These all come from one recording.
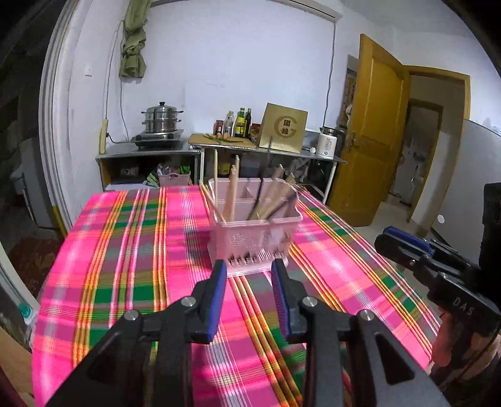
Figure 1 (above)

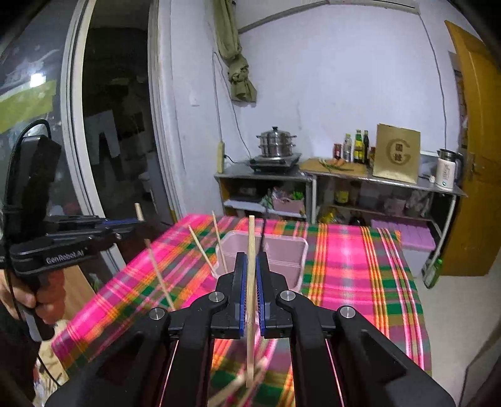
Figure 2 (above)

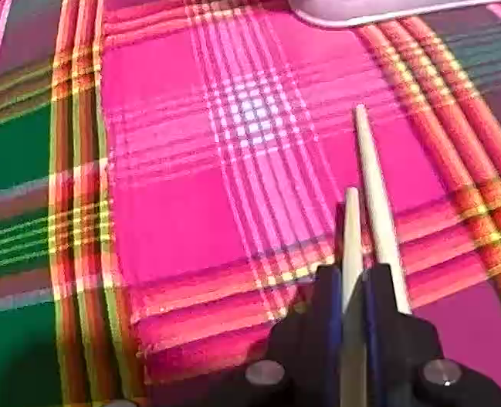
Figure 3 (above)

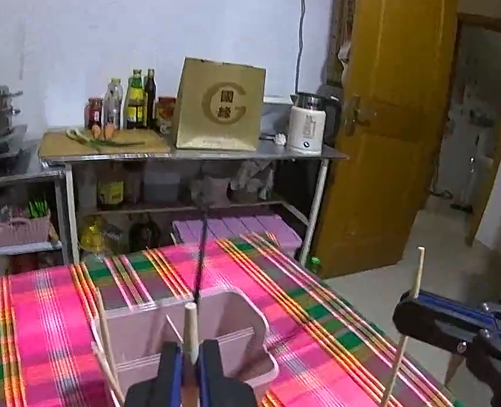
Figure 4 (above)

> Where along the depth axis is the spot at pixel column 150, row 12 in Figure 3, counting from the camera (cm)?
20 cm
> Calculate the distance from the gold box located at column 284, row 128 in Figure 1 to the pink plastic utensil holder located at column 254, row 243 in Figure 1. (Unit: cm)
108 cm
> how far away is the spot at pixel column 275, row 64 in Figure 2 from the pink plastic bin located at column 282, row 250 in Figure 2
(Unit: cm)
162 cm
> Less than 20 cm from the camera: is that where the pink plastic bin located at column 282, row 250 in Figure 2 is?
no
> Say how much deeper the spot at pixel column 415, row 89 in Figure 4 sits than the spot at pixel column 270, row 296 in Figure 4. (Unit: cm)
112 cm
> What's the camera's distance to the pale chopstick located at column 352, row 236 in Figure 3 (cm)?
13 cm
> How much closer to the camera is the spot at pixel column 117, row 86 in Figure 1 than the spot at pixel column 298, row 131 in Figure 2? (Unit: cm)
55 cm
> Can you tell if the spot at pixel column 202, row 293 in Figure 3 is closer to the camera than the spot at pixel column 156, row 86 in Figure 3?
yes
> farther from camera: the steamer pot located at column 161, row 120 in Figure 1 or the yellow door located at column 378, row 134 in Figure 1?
the yellow door
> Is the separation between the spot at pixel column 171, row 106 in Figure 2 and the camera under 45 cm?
no
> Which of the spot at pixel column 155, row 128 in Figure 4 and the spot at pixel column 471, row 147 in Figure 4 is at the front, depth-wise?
the spot at pixel column 155, row 128 in Figure 4
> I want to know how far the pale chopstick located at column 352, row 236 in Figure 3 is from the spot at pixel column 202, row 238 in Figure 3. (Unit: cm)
5 cm
